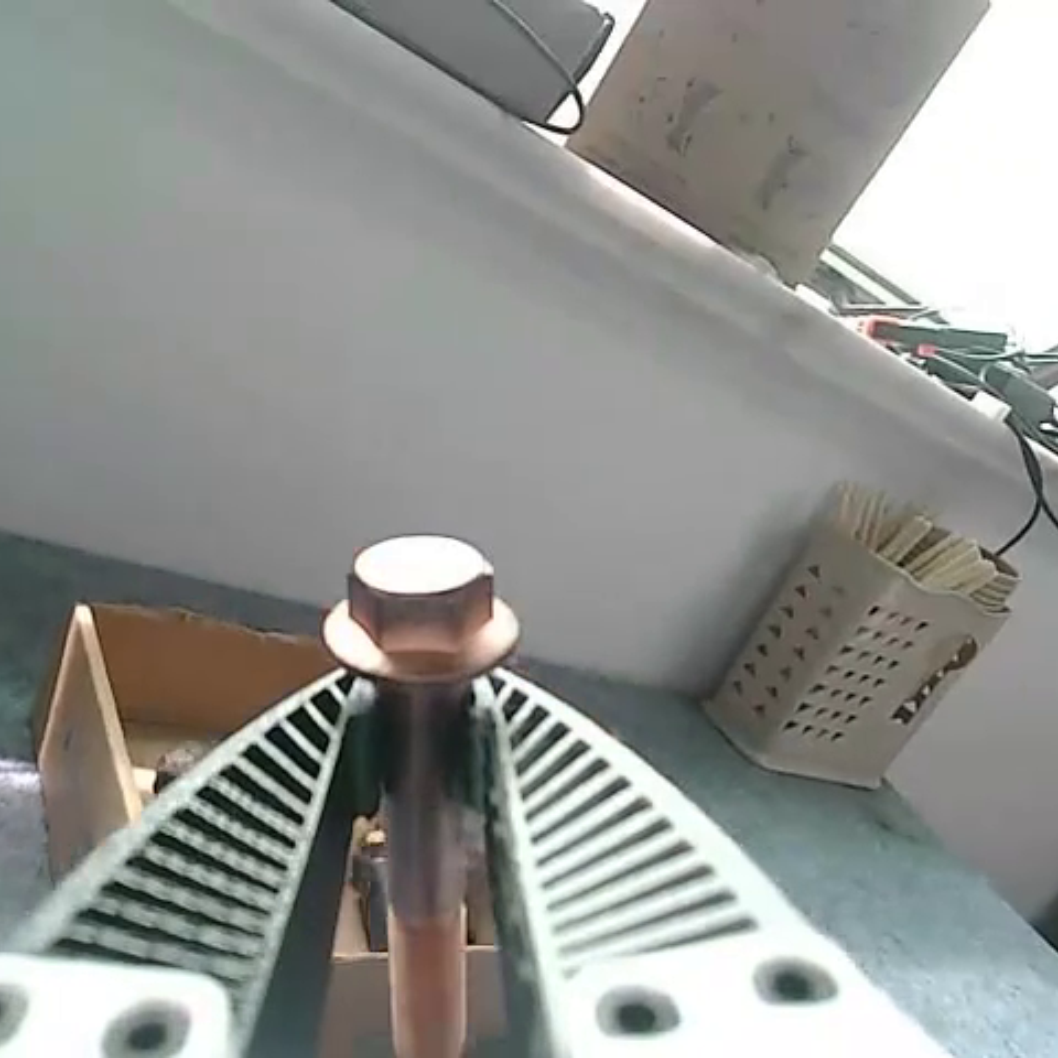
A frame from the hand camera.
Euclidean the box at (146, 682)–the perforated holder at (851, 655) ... 46cm
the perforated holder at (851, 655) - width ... 14cm
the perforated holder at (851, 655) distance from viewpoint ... 64cm
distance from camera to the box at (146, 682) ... 37cm
